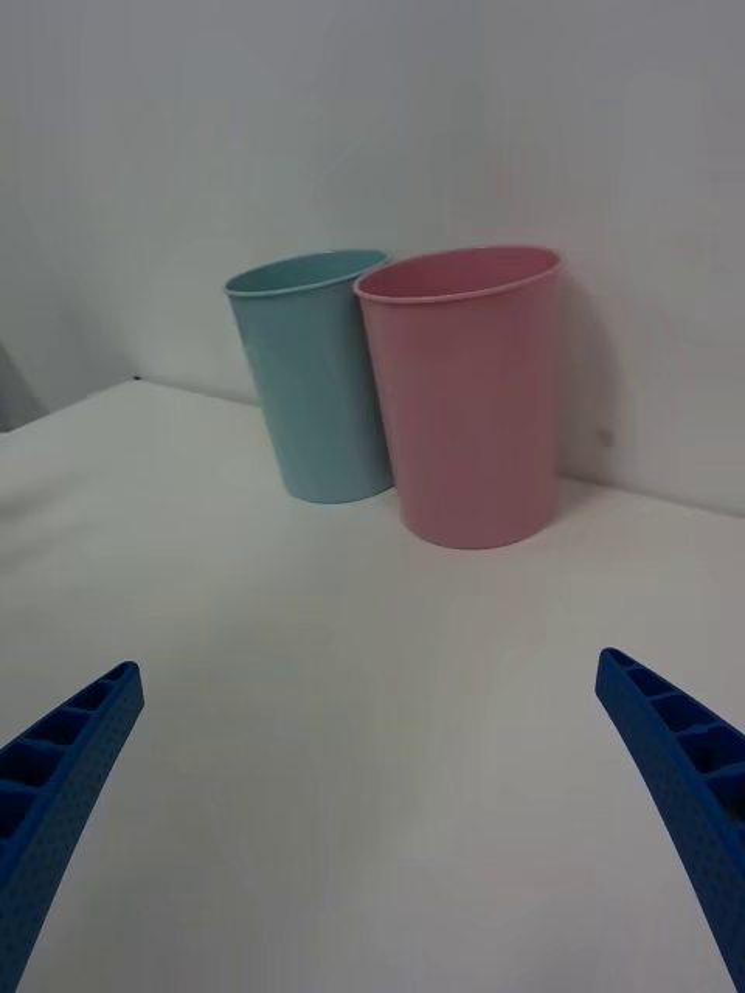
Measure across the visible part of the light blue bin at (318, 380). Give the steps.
Physical size ≈ 26.2 cm
Edges: (306, 254), (311, 502)
Size in pixels = √((311 - 306)² + (502 - 254)²) = 248 px
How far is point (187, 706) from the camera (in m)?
0.434
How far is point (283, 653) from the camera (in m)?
0.462
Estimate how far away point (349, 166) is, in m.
0.597
